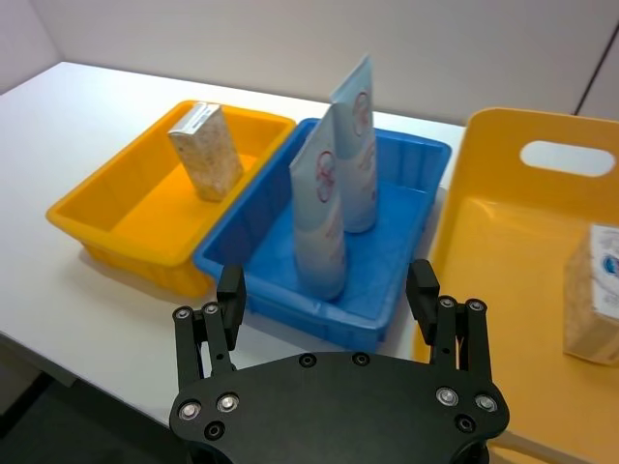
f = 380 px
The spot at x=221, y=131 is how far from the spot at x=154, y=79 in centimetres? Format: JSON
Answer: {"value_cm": 37.7}
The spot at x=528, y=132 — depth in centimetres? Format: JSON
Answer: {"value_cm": 37.1}
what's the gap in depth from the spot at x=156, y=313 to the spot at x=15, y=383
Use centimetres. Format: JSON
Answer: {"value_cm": 59.6}
